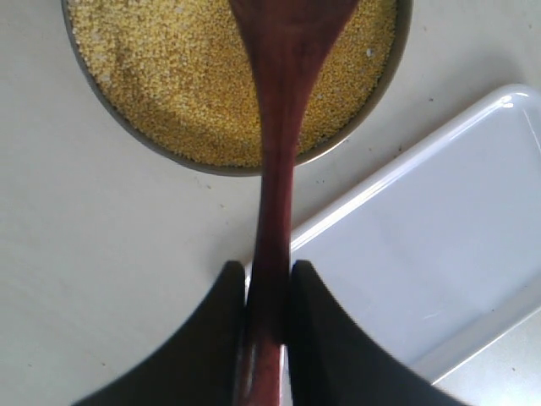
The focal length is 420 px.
From where the picture was taken, the spot at 188,357 is about seventy-one millimetres away.
As for the spot at 390,220 and the spot at 368,65, the farther away is the spot at 390,220.
The distance from the camera to the spot at 153,327 is two hundred ninety-five millimetres.
From where the picture was taken, the spot at 332,126 is about two hundred twelve millimetres away.
The spot at 450,39 lies at roughly two hundred seventy-seven millimetres from the camera.
From the viewpoint of this photo, the spot at 522,236 is three hundred forty-three millimetres away.
